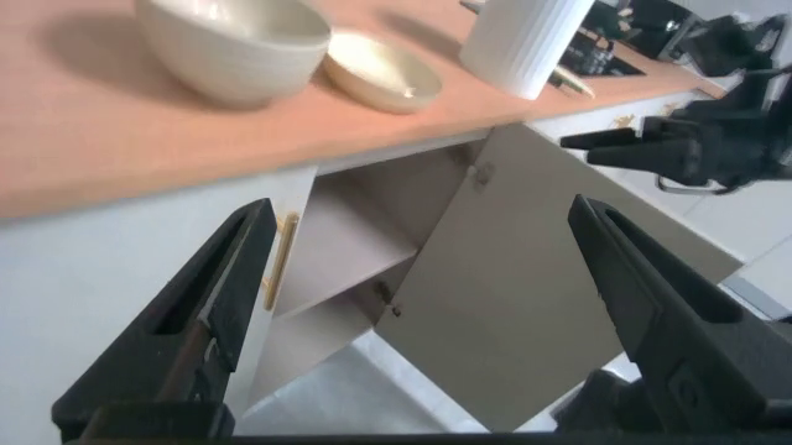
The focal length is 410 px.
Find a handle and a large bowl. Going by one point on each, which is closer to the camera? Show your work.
Handle: at (287, 226), depth ≈ 38.2 cm
Large bowl: at (240, 47), depth ≈ 25.3 cm
Depths: 25.3 < 38.2
Closer to the camera: large bowl
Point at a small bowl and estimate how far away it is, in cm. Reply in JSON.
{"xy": [386, 72], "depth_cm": 49.3}
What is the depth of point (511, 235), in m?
0.694
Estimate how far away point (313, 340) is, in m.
0.890
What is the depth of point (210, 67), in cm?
26.9
